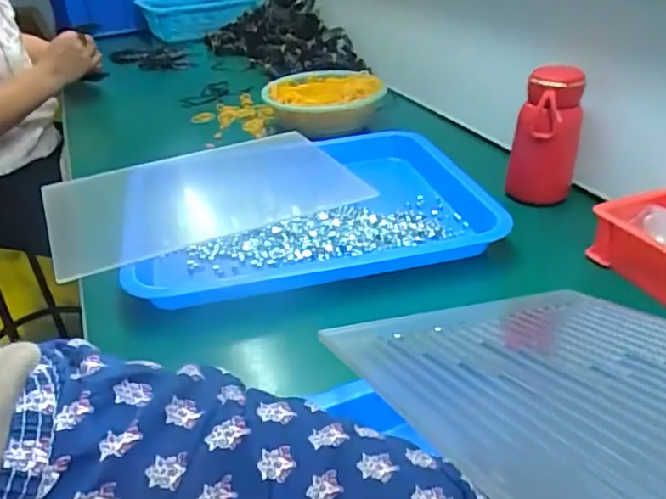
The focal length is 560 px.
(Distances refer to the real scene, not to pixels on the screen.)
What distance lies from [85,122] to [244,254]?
0.73m

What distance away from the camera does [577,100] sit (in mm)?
608

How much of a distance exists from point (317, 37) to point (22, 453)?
1.07m

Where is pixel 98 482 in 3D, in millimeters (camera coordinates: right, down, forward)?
(-82, 81, 189)

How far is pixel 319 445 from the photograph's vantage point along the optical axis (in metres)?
0.23

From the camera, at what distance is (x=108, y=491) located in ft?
0.62

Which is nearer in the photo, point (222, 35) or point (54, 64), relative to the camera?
point (54, 64)

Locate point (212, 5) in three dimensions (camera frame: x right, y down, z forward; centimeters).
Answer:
(-32.6, -65.7, 151.7)

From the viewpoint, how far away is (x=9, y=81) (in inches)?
38.60

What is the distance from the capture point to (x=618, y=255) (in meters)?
0.53

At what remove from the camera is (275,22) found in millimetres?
1191

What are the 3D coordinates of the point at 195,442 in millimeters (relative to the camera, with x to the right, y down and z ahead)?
(-54, 76, 214)

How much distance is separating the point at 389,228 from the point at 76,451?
456 millimetres

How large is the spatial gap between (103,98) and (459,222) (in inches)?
32.31

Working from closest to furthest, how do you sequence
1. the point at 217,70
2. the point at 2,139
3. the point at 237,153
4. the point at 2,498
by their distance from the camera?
the point at 2,498 < the point at 237,153 < the point at 2,139 < the point at 217,70

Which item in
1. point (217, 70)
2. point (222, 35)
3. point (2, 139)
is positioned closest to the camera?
point (2, 139)

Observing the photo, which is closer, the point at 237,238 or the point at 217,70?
the point at 237,238

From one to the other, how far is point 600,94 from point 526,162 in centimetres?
9.8

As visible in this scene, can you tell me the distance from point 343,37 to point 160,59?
1.623 feet

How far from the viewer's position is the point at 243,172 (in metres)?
0.75

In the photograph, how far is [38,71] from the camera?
1.02 metres

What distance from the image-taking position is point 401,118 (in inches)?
37.47

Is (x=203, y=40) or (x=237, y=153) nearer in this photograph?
(x=237, y=153)
